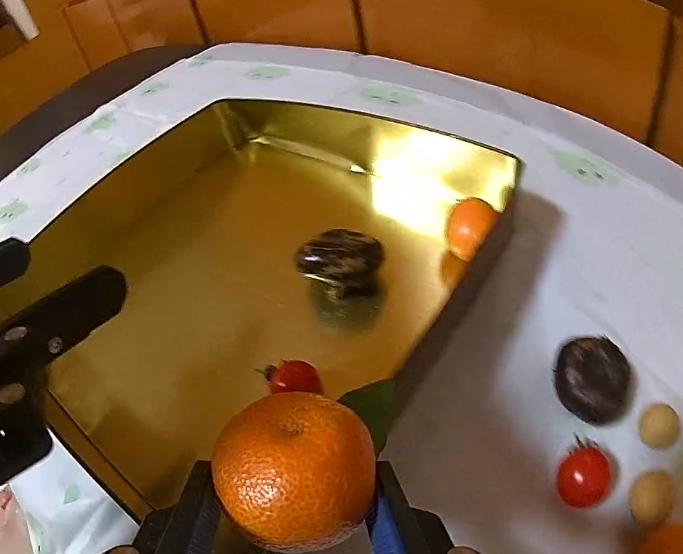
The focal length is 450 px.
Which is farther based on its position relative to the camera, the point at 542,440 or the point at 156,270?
the point at 156,270

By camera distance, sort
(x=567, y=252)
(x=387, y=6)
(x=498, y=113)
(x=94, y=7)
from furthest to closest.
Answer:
1. (x=94, y=7)
2. (x=387, y=6)
3. (x=498, y=113)
4. (x=567, y=252)

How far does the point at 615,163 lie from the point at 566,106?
0.381 ft

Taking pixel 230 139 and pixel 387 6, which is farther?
pixel 387 6

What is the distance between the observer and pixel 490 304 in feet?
0.825

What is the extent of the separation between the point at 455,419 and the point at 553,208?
18.6 cm

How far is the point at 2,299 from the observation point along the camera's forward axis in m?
0.261

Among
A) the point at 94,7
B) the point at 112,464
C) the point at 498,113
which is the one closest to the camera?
the point at 112,464

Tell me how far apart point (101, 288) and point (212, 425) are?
11.5 centimetres

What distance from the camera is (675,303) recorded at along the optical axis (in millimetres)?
242

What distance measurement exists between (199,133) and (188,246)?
124 mm

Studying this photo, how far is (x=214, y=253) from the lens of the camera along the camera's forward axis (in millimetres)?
308

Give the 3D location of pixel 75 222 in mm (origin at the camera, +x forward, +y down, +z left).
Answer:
(304, -50, 204)

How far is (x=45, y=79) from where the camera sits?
2.029 metres

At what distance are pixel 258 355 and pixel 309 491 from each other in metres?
0.163

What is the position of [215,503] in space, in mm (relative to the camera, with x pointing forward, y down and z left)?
(96, 55, 30)

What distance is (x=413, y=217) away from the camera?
1.002 ft

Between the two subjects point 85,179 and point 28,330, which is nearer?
point 28,330

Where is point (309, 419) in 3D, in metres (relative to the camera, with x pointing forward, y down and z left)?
(0.098, 0.032, 0.007)

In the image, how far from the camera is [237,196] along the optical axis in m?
0.350

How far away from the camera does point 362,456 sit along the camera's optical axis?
9.7 centimetres

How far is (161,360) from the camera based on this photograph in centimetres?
25.2

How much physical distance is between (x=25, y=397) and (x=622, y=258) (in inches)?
13.04
